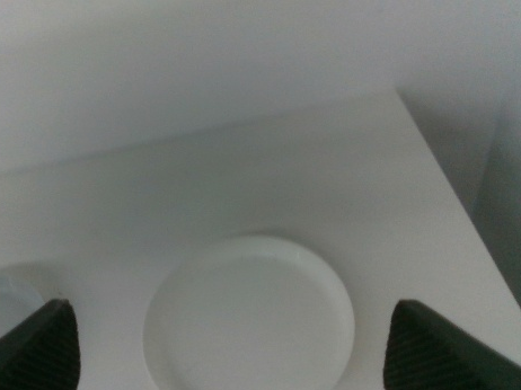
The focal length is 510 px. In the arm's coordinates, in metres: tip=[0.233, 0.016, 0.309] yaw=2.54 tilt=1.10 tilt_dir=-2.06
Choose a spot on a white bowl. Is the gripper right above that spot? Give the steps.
White bowl: at (250, 321)
Going straight down, the gripper lands: below the image
Offset right in the image ≈ -0.027 m
Offset up in the image ≈ 0.170 m
Image right, in the arm's axes = (cos(yaw), sin(yaw)) = (cos(2.54), sin(2.54)) = (-0.824, 0.566)
Image up, in the arm's axes = (-sin(yaw), cos(yaw)) = (-0.566, -0.824)
Move = offset right * image right + offset up * image up = -0.027 * (-0.824, 0.566) + 0.170 * (-0.566, -0.824) = (-0.074, -0.155) m
Target = tip + move = (0.233, 0.016) + (-0.074, -0.155) = (0.159, -0.139) m
Distance to move = sqrt((-0.074)^2 + (-0.155)^2) = 0.172 m
Lined up (within 0.02 m)? 0.172 >= 0.02, so no
